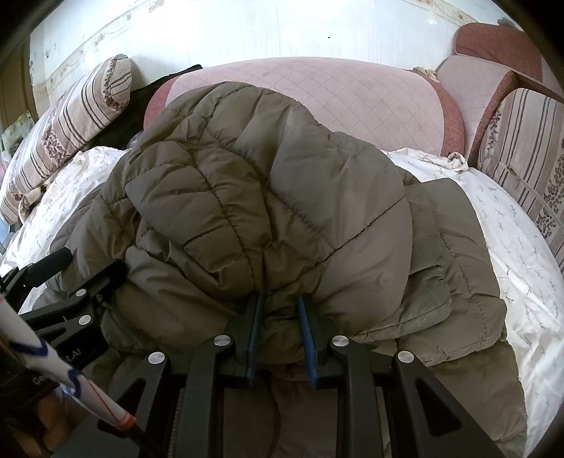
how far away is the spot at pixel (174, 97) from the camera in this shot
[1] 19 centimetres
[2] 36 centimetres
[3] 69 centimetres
2
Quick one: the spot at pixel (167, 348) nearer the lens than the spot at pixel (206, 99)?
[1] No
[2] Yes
2
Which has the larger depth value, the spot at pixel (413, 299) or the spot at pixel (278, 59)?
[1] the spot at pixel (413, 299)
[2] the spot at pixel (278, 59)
2
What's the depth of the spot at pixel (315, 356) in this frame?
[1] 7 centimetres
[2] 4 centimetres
1
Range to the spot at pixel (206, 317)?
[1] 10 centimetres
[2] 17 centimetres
1
